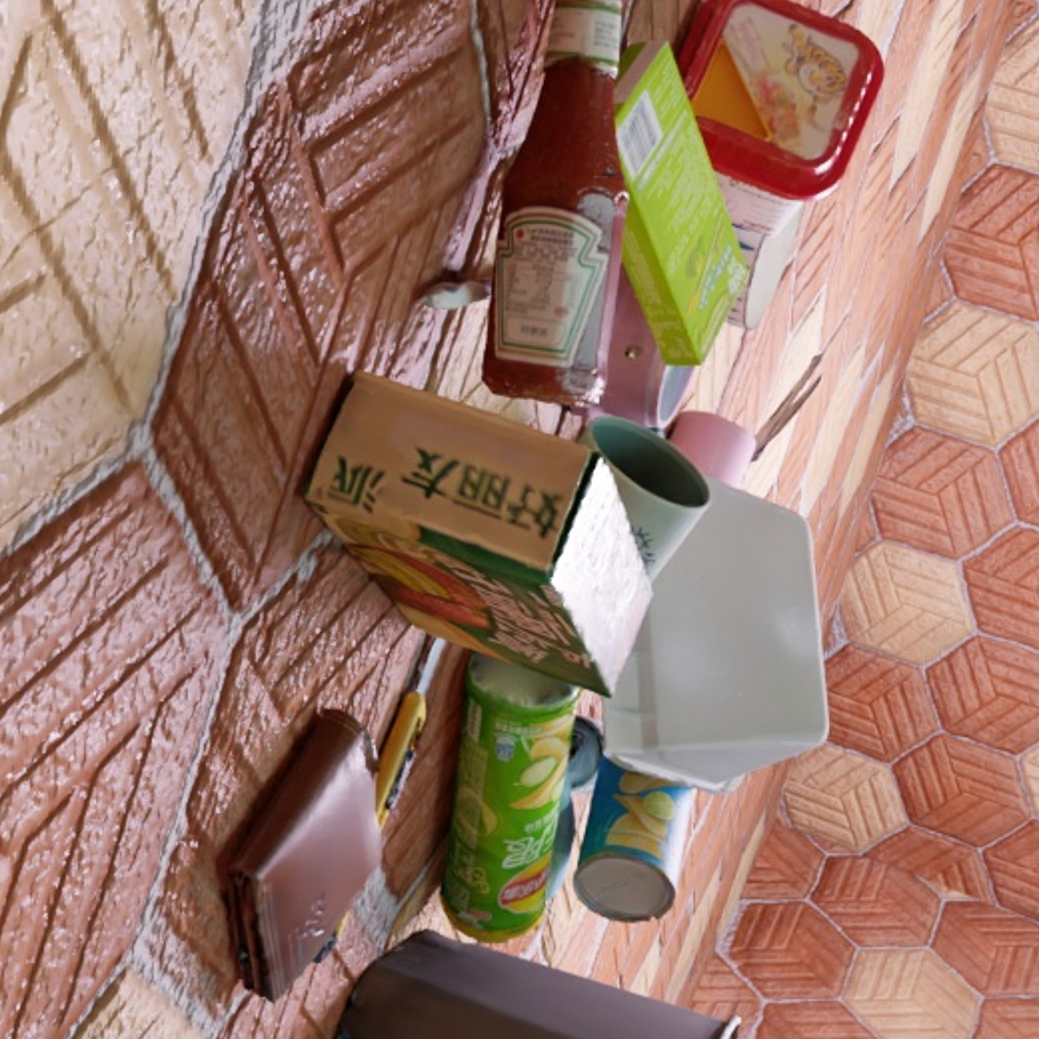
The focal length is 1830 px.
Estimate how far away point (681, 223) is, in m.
0.975
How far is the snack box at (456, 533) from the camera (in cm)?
84.7
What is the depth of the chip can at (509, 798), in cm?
114.0
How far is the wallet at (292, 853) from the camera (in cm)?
87.3
